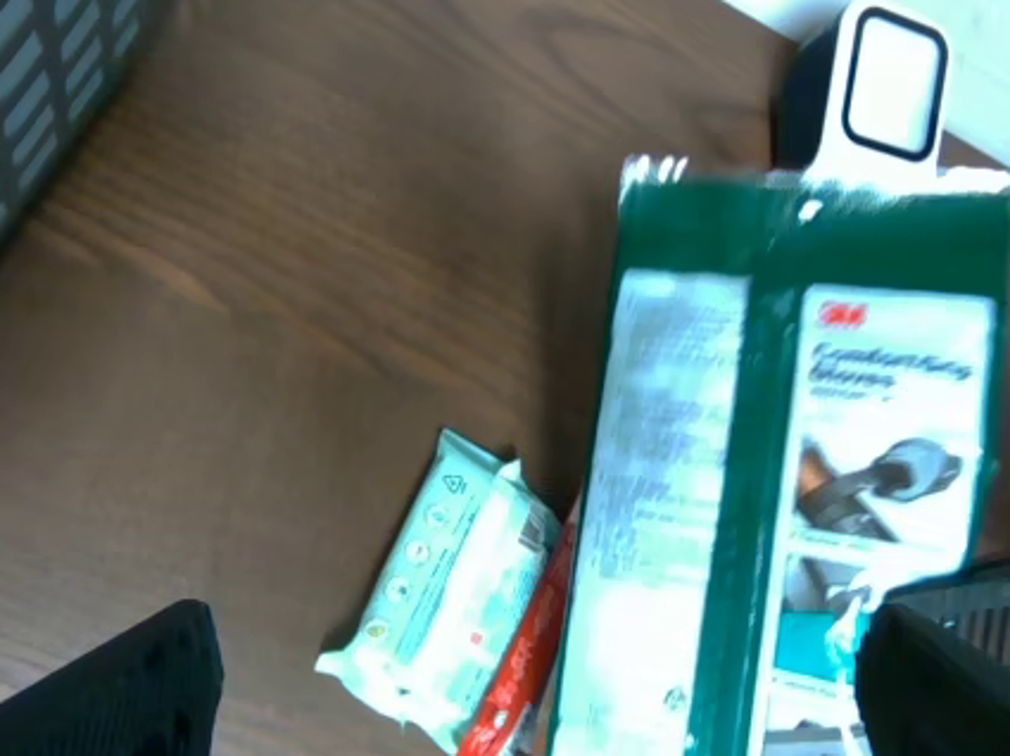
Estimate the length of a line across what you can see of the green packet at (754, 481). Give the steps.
Actual span: about 13.0 cm
Opposite edges: (593, 460), (979, 511)
Apparent span = sqrt((979 - 593)^2 + (511 - 460)^2) = 389 px
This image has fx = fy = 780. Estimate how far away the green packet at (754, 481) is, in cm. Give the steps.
Depth = focal length * actual span / apparent span = 780 * 13.0 / 389 = 26.1 cm
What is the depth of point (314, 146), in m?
0.407
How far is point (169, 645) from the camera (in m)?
0.086
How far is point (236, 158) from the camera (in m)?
0.390
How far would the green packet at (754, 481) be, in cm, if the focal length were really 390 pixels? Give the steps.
Depth = focal length * actual span / apparent span = 390 * 13.0 / 389 = 13.0 cm
